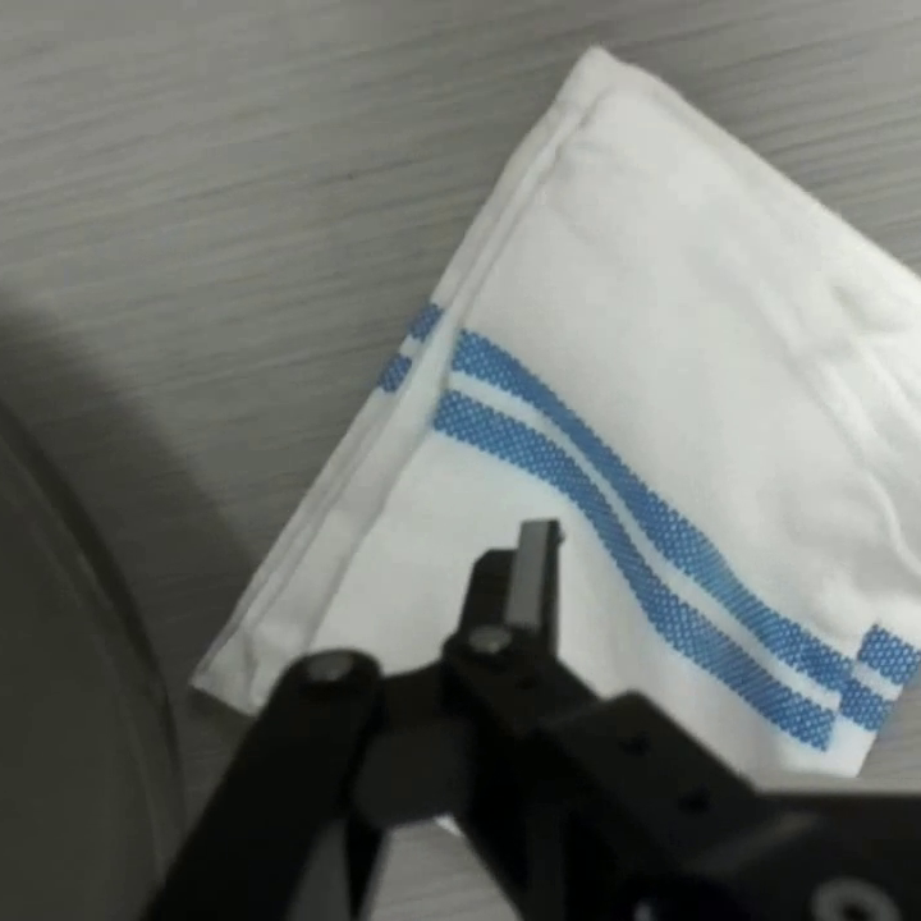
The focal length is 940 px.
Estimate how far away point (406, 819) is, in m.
0.114
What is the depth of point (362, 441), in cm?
23.2
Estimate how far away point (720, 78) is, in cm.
21.3
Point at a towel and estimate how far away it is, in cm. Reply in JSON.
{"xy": [683, 379], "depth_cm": 22.2}
